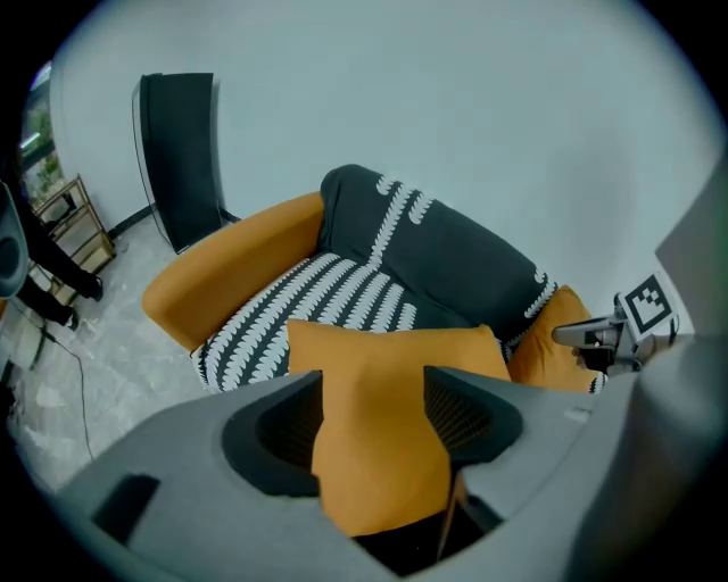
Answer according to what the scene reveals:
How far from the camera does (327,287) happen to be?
499mm

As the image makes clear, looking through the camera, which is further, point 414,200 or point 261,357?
point 414,200

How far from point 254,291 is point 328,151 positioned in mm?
540

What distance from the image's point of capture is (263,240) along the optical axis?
1.232ft

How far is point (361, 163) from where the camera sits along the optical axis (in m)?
0.507

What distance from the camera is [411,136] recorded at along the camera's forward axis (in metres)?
0.402

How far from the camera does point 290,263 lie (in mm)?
515

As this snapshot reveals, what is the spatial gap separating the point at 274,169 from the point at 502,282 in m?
1.014

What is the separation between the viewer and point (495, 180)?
0.379m

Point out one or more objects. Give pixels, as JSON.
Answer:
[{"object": "cushion", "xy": [387, 351]}, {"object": "black panel", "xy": [176, 158]}]

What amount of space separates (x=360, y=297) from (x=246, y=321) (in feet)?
1.029

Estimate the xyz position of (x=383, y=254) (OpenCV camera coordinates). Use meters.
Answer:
(0.053, -0.119, 0.568)

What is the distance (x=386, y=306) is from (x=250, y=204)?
952 mm

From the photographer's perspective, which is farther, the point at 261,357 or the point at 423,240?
the point at 423,240

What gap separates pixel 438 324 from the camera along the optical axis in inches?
21.08

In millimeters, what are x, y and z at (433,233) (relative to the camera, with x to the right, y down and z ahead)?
(200, -170, 492)

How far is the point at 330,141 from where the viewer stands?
0.491 meters
